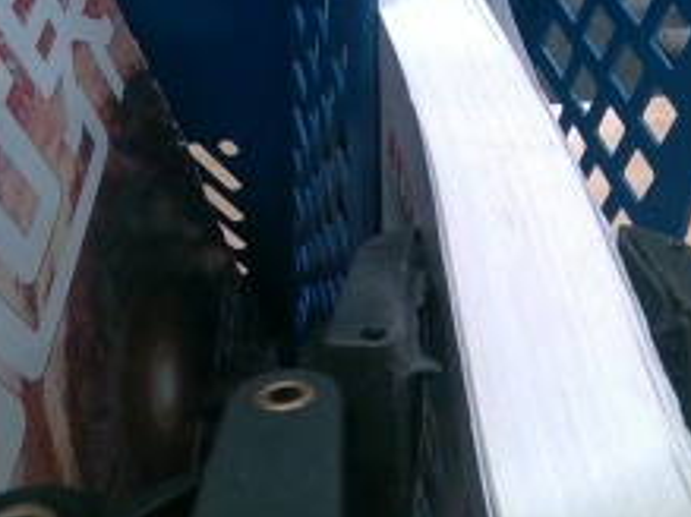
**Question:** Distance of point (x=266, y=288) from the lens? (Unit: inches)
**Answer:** approx. 12.3 in

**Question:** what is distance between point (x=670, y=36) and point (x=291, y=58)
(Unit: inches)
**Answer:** approx. 4.5 in

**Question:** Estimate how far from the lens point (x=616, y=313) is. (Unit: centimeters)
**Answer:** approx. 7.7 cm

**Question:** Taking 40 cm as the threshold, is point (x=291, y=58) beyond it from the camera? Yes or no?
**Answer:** no

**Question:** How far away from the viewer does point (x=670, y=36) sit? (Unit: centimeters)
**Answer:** approx. 19.3 cm

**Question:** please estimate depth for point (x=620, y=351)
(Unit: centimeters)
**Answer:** approx. 7.4 cm

